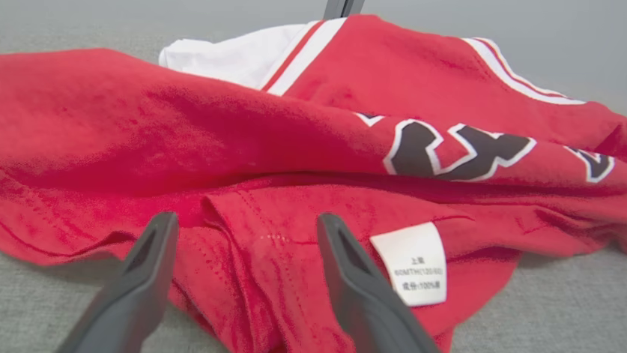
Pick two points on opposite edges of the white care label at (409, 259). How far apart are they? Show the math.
Physical span ≈ 2.9 cm
Edges: (402, 229), (422, 305)
Span in pixels = sqrt((422 - 402)^2 + (305 - 229)^2) = 79 px
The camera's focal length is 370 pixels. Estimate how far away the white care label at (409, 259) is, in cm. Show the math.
Depth = focal length * physical span / span in pixels = 370 * 2.9 / 79 = 13.6 cm
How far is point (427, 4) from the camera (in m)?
0.62
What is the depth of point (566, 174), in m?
0.16
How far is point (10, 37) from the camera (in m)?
0.26
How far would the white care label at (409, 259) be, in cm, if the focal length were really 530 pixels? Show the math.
Depth = focal length * physical span / span in pixels = 530 * 2.9 / 79 = 19.5 cm
